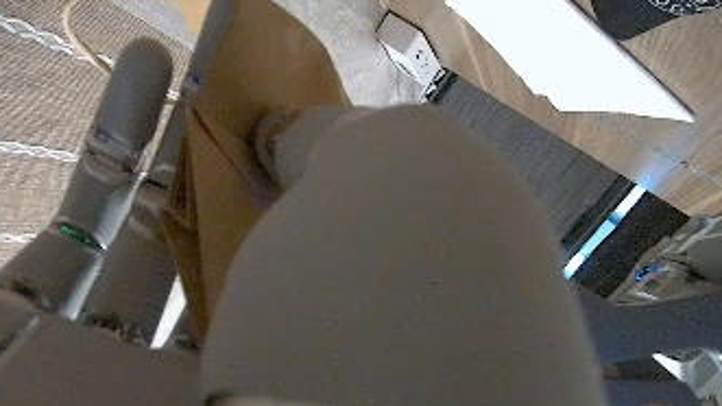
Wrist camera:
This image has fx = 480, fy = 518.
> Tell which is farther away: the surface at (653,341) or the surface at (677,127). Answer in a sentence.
That's the surface at (677,127).
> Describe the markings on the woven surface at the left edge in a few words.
White wavy stripes on brown
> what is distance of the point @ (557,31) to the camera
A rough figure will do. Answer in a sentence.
The depth is 0.51 m.
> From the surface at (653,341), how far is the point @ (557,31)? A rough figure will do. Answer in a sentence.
It's about 0.38 m.
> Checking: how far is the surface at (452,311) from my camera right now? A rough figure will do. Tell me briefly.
Depth: 0.06 m.
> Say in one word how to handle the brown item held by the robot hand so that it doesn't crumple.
Gently
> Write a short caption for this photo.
Robot hand gripping a brown item
